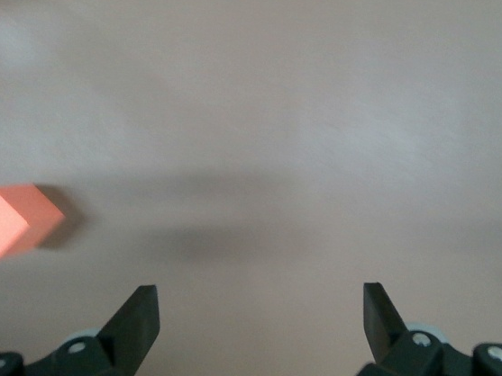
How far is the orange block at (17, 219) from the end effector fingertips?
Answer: The orange block at (17, 219) is located 36.5 cm from the end effector's fingertips.
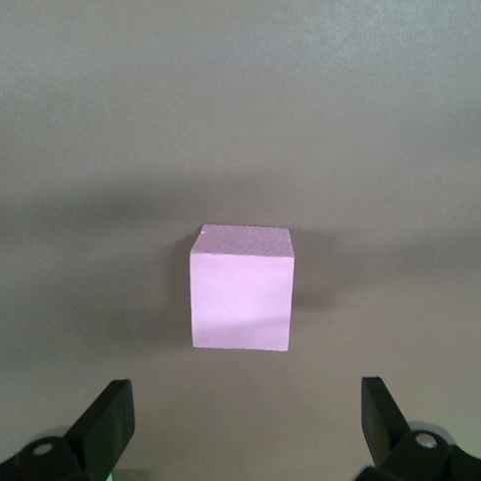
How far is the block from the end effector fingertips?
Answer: The block is located 6.1 cm from the end effector's fingertips.
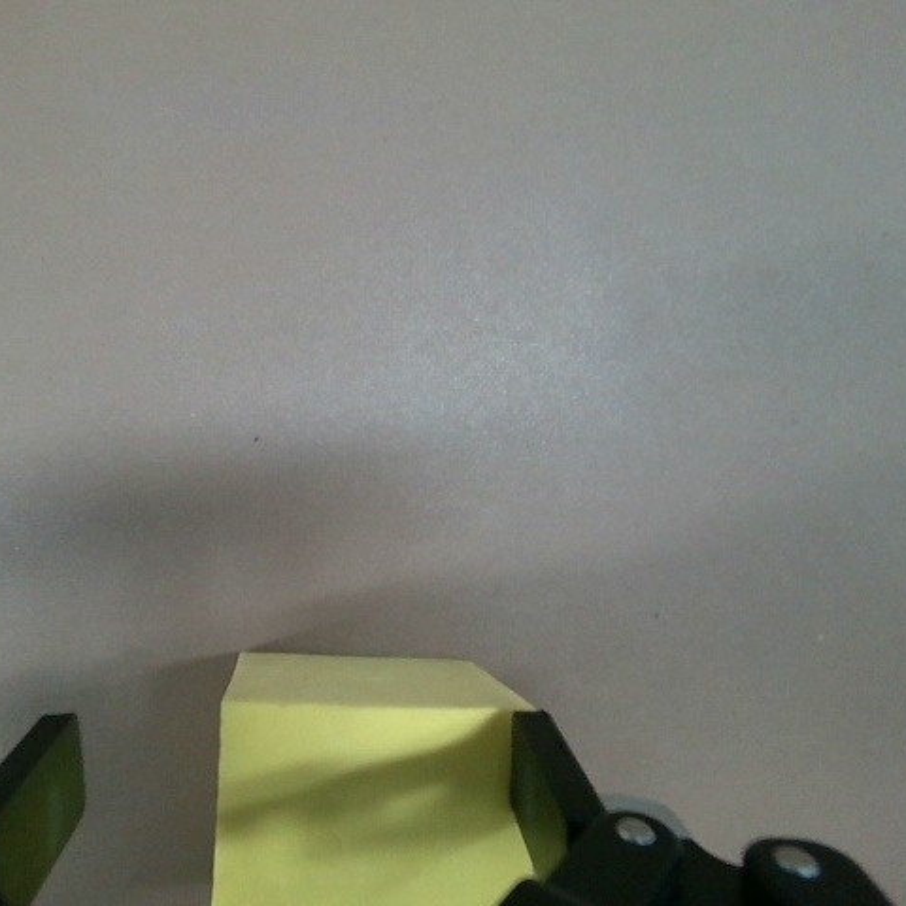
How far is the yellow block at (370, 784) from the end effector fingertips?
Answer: The yellow block at (370, 784) is located 2.3 cm from the end effector's fingertips.
